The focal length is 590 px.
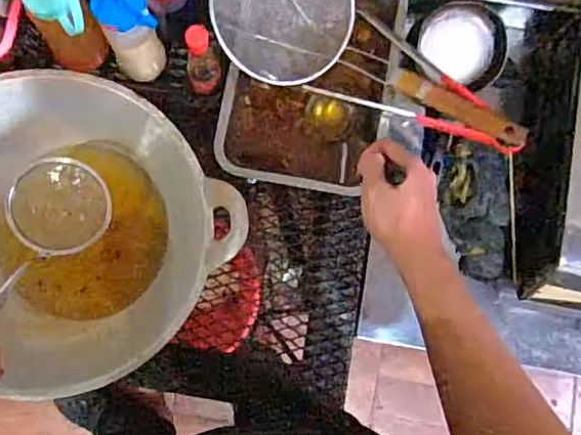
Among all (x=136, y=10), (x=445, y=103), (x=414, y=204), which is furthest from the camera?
(x=445, y=103)

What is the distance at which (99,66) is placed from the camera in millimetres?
780

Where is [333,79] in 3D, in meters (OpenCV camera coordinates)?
(0.059, -0.190, 0.805)

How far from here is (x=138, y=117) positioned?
0.727 metres

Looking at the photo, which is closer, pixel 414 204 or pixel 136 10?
pixel 414 204

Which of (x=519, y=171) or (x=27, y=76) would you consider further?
(x=519, y=171)

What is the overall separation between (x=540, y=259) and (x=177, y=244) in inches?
17.26

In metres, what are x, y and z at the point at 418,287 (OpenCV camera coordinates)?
(0.116, 0.063, 0.544)

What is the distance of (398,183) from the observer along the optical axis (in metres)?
0.555

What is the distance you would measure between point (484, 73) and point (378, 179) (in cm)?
31.5

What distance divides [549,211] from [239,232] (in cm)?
36.4

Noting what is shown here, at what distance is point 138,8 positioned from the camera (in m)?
0.643

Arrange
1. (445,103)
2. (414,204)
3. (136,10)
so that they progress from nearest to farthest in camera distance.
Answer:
(414,204) < (136,10) < (445,103)

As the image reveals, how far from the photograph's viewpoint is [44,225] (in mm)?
670

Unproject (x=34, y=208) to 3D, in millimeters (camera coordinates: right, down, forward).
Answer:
(-298, -11, 663)

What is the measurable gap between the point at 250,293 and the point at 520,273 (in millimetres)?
339

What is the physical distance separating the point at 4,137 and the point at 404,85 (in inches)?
19.67

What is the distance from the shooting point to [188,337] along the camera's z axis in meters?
0.749

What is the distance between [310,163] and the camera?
2.648 feet

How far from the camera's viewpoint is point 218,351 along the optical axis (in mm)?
757

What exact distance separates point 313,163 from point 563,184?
30.5cm

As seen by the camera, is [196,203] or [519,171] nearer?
[196,203]

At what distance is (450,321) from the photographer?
0.524 m
